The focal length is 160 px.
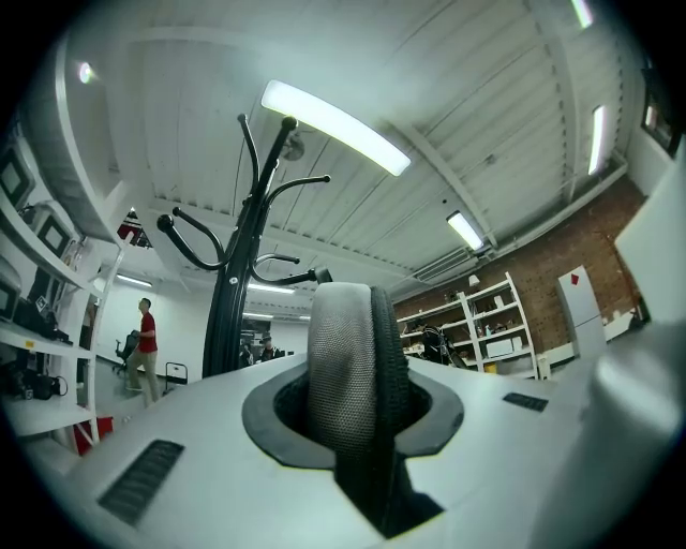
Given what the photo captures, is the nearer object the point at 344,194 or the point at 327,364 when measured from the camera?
the point at 327,364

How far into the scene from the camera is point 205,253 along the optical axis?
2235 millimetres

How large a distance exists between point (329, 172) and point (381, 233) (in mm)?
1153

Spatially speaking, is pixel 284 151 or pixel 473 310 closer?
pixel 284 151

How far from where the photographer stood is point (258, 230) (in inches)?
9.75

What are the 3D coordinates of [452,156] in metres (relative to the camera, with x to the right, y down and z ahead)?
(1.043, -1.148, 1.187)

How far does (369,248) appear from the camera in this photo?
2560 mm

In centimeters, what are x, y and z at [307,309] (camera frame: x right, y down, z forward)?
(-101.5, 94.1, 417.9)

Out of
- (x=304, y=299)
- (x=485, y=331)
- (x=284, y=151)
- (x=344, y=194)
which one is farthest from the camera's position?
(x=304, y=299)

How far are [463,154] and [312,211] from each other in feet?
5.71

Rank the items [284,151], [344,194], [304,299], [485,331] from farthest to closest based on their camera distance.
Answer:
[304,299], [485,331], [344,194], [284,151]

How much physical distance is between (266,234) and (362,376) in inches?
83.95

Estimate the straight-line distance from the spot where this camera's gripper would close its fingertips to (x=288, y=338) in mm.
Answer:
4287

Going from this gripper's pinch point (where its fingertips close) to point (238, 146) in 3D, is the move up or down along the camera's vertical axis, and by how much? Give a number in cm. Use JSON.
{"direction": "up", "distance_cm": 115.4}

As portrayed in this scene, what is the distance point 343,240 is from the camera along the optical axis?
2.35 metres

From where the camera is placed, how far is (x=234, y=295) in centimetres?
18.8

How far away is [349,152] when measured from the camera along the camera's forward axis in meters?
1.22

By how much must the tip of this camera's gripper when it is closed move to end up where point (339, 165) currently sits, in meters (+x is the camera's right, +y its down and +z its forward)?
(-0.064, -1.058, 1.220)

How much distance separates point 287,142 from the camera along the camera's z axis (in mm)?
831

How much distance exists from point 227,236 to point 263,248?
0.55m

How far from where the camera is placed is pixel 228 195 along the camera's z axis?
1.44 m

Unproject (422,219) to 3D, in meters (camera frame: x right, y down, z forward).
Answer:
(1.050, -0.744, 2.004)

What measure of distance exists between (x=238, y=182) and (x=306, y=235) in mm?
1070

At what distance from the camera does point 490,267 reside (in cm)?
256.2

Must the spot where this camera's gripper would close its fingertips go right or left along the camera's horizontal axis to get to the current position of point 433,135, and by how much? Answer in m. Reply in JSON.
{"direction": "right", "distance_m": 0.756}

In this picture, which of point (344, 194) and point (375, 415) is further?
point (344, 194)

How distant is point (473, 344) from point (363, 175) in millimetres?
3011
